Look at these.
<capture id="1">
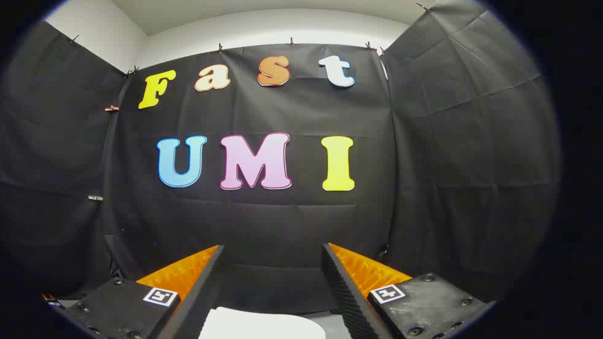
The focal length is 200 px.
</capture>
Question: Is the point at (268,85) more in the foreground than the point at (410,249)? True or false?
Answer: false

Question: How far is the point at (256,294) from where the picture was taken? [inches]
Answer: 35.2 in

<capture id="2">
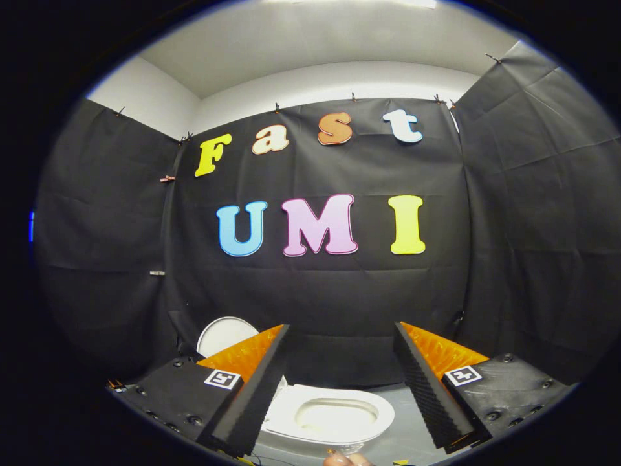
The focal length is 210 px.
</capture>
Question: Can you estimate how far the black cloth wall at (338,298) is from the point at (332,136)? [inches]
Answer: 37.7 in

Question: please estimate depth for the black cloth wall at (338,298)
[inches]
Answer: 36.7 in

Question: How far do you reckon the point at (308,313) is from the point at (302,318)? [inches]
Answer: 2.0 in

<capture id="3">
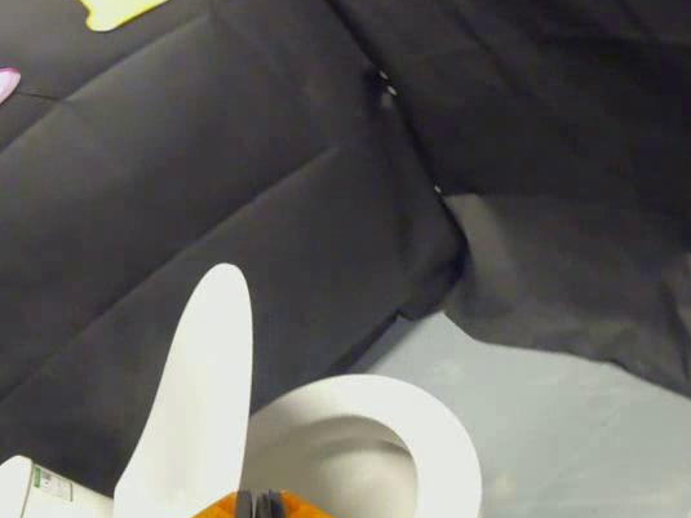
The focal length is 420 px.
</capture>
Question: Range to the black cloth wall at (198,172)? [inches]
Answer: 28.1 in

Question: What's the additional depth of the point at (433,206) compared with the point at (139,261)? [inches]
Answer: 12.0 in

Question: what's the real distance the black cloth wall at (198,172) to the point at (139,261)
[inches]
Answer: 8.8 in

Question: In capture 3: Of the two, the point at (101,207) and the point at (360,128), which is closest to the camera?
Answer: the point at (101,207)

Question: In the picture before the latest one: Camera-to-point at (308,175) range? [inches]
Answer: 40.4 in

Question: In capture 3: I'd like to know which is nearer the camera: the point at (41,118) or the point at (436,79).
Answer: the point at (41,118)

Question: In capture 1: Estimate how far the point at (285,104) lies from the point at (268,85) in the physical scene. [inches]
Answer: 7.2 in

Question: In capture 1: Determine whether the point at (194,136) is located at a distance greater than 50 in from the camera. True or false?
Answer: false

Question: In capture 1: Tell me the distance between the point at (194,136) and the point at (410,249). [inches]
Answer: 52.6 in

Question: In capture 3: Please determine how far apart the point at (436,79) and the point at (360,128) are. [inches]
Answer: 8.3 in

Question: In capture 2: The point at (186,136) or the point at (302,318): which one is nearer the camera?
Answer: the point at (302,318)

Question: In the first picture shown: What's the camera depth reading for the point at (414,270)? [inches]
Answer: 28.5 in

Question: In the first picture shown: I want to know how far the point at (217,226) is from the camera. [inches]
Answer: 36.1 in

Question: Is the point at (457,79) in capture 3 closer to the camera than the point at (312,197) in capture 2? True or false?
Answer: true

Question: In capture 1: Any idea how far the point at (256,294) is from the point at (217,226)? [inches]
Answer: 21.1 in

